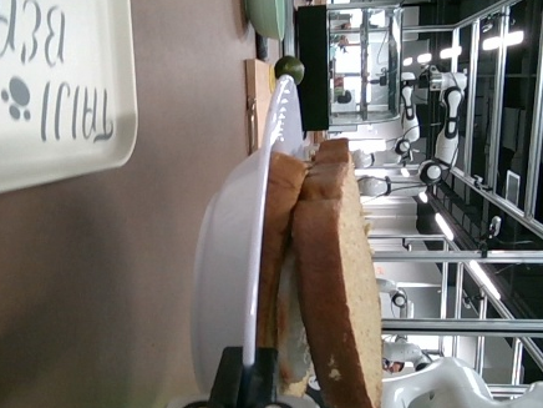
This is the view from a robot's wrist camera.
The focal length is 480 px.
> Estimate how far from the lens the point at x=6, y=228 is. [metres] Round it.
Roughly 0.21 metres.
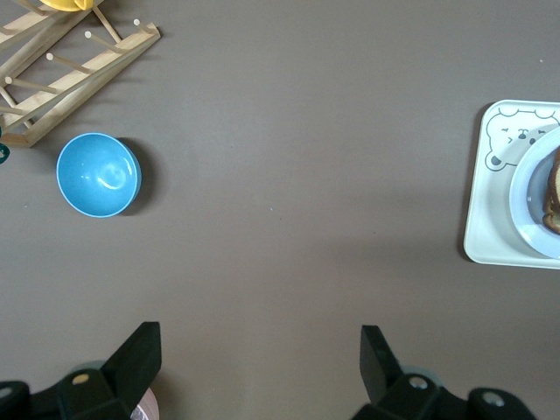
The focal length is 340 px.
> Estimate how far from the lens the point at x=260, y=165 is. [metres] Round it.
Roughly 0.57 metres.
